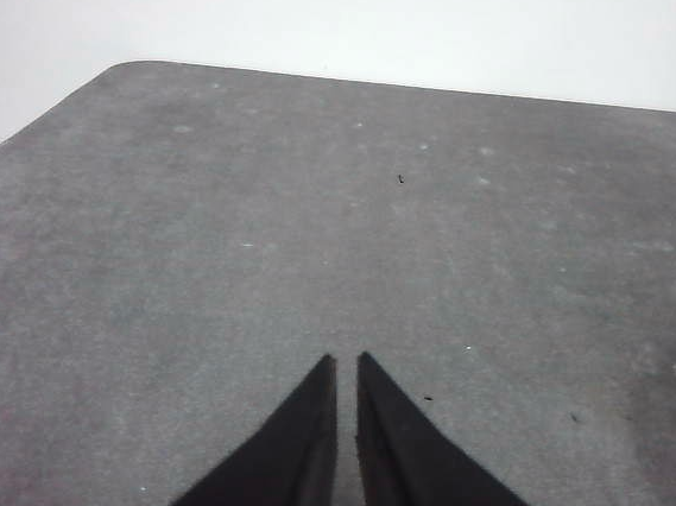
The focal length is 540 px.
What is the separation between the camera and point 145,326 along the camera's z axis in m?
0.295

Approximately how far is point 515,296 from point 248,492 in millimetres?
300

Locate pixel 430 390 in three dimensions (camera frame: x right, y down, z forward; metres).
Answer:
(0.047, 0.070, 0.274)

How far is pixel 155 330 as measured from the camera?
11.51 inches

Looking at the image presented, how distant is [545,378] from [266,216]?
219 millimetres

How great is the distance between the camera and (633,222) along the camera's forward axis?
44.2cm

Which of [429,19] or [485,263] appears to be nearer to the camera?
[485,263]

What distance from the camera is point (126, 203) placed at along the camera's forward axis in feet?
1.302

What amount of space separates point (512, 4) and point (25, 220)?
0.565 meters

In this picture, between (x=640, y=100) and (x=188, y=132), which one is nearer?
(x=188, y=132)

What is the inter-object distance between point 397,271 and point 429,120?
0.300m

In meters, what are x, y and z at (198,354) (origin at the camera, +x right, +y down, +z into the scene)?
(-0.072, 0.052, 0.281)

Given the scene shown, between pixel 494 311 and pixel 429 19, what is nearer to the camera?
pixel 494 311

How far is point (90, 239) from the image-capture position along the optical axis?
1.173ft

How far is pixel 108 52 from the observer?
67.6 cm

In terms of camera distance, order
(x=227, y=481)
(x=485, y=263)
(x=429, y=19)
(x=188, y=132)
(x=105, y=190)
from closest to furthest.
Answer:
(x=227, y=481) → (x=485, y=263) → (x=105, y=190) → (x=188, y=132) → (x=429, y=19)

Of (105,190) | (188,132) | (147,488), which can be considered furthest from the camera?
(188,132)

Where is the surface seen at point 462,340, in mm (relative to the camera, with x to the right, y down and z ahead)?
(71, 50, 307)

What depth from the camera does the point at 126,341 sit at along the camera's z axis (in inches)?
11.21

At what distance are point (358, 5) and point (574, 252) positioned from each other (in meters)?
0.411

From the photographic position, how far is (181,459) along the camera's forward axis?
232mm

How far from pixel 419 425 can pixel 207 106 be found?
1.784 ft

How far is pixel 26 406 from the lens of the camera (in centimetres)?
24.7
